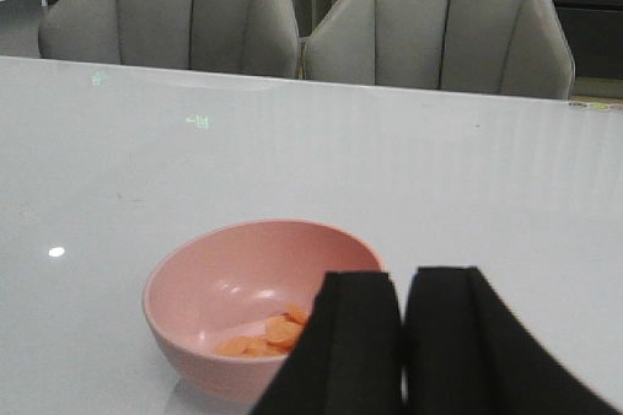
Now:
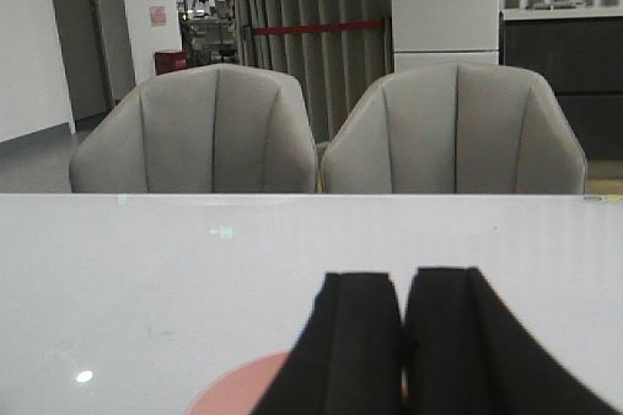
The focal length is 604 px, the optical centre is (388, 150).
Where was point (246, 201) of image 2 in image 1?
[224, 80]
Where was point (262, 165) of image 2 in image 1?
[242, 46]
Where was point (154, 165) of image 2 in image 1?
[128, 36]
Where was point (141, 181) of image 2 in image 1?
[115, 52]
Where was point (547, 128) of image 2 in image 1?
[540, 30]
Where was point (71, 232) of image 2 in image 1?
[40, 96]
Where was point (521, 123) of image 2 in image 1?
[514, 23]
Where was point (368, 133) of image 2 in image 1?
[354, 21]
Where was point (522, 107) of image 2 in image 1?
[517, 6]
